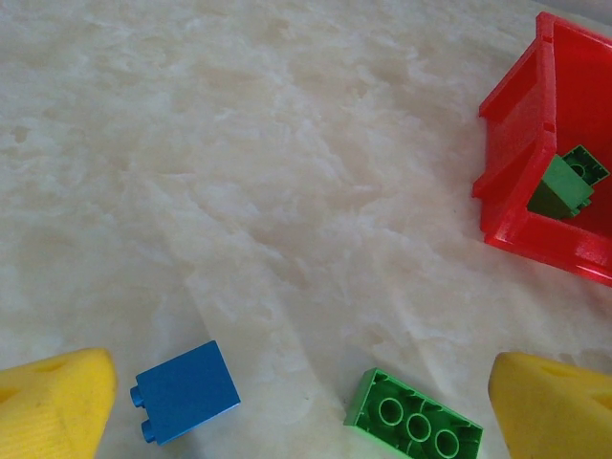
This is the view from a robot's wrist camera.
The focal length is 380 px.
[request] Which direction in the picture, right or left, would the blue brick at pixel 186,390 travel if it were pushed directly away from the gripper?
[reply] left
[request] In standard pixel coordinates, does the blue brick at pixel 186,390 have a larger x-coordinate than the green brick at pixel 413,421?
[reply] no
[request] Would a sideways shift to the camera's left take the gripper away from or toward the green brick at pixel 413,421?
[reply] away from
